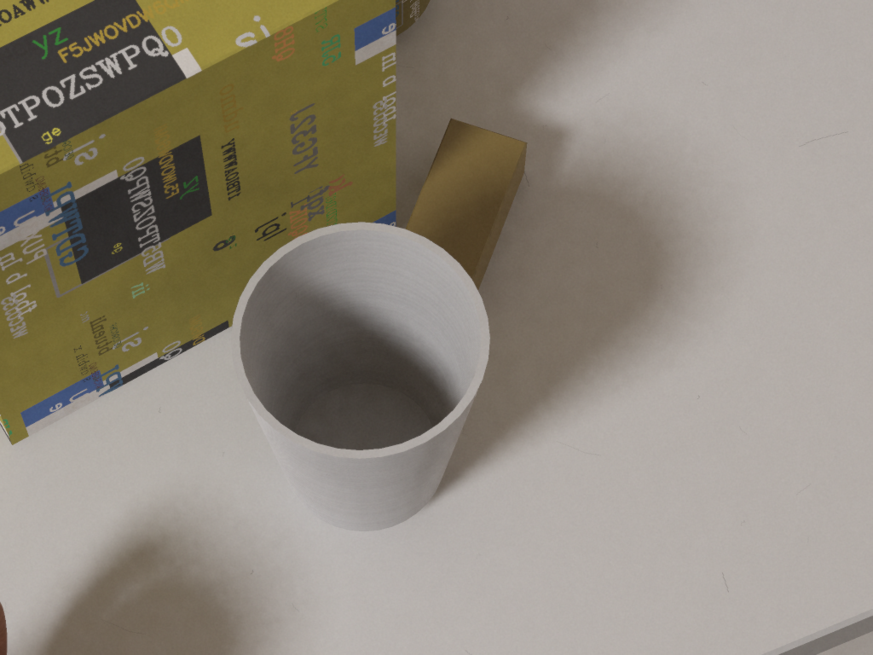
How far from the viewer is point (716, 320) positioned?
971mm

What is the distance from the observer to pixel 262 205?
0.893 metres

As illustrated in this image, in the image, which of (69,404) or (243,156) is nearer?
(243,156)

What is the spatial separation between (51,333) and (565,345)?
0.207 meters

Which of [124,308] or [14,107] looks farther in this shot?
[124,308]

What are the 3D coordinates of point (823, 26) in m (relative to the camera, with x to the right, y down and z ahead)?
(0.162, -0.126, 1.027)

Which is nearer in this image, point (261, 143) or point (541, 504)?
point (261, 143)

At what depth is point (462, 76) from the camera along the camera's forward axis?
1.015m

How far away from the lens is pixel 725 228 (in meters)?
0.988

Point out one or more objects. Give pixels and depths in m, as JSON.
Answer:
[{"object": "cup", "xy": [361, 368], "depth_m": 0.943}]

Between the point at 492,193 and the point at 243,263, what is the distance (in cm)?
10.6

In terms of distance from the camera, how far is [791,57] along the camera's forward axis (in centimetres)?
102.1

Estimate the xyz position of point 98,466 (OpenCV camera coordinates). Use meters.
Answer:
(-0.130, 0.053, 0.941)

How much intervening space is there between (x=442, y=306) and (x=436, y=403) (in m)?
0.062

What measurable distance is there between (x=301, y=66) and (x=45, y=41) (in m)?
0.087

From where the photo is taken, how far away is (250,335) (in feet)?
2.824

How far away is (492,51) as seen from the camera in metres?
1.020

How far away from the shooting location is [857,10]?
3.382ft
